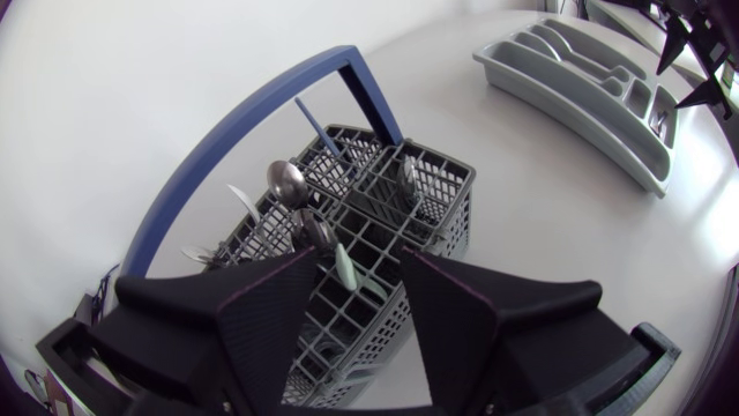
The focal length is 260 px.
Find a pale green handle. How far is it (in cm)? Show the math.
Position in the image: (344, 268)
Edges: (337, 243), (353, 292)
Size in the image = √((353 − 337)² + (292 − 243)²) = 52 px
Physical size ≈ 2.8 cm
Distance = focal length × physical size / size in the image = 260 × 2.8 / 52 = 14.0 cm
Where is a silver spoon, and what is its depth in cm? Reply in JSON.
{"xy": [284, 179], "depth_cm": 17.0}
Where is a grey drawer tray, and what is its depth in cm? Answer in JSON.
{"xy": [543, 86], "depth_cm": 26.5}
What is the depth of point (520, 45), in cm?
32.7
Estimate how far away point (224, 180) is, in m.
0.484
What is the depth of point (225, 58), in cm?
44.1
